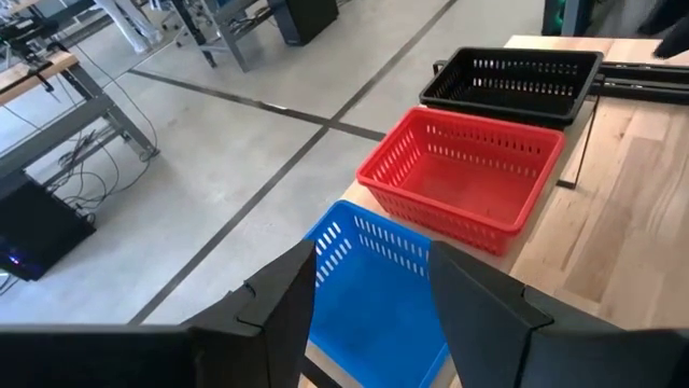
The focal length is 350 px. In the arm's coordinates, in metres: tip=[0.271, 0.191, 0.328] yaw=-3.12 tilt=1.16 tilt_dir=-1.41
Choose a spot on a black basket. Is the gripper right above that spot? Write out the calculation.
Black basket: at (520, 85)
Where the gripper would land: below the image
Offset right in the image ≈ 0.161 m
Offset up in the image ≈ 0.338 m
Image right, in the arm's axes = (cos(yaw), sin(yaw)) = (cos(-3.12), sin(-3.12)) = (-1.000, -0.022)
Image up, in the arm's axes = (-sin(yaw), cos(yaw)) = (0.022, -1.000)
Move = offset right × image right + offset up × image up = 0.161 × (-1.000, -0.022) + 0.338 × (0.022, -1.000) = (-0.154, -0.342) m
Target = tip + move = (0.271, 0.191) + (-0.154, -0.342) = (0.117, -0.151) m
Distance to move = √((-0.154)² + (-0.342)²) = 0.375 m
Lined up (within 0.02 m)? 0.375 ≥ 0.02, so no
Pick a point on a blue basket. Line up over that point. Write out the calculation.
Blue basket: at (377, 332)
Where the gripper would land: below the image
Offset right in the image ≈ -0.046 m
Offset up in the image ≈ 0.064 m
Image right, in the arm's axes = (cos(yaw), sin(yaw)) = (cos(-3.12), sin(-3.12)) = (-1.000, -0.022)
Image up, in the arm's axes = (-sin(yaw), cos(yaw)) = (0.022, -1.000)
Move = offset right × image right + offset up × image up = -0.046 × (-1.000, -0.022) + 0.064 × (0.022, -1.000) = (0.047, -0.063) m
Target = tip + move = (0.271, 0.191) + (0.047, -0.063) = (0.318, 0.128) m
Distance to move = √(0.047² + (-0.063)²) = 0.079 m
Lined up before moving (within 0.02 m)? 0.079 ≥ 0.02, so no
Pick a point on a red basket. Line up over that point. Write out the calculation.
Red basket: at (455, 171)
Where the gripper would land: below the image
Offset right in the image ≈ 0.056 m
Offset up in the image ≈ 0.225 m
Image right, in the arm's axes = (cos(yaw), sin(yaw)) = (cos(-3.12), sin(-3.12)) = (-1.000, -0.022)
Image up, in the arm's axes = (-sin(yaw), cos(yaw)) = (0.022, -1.000)
Move = offset right × image right + offset up × image up = 0.056 × (-1.000, -0.022) + 0.225 × (0.022, -1.000) = (-0.051, -0.226) m
Target = tip + move = (0.271, 0.191) + (-0.051, -0.226) = (0.220, -0.035) m
Distance to move = √((-0.051)² + (-0.226)²) = 0.232 m
Lined up before moving (within 0.02 m)? 0.232 ≥ 0.02, so no
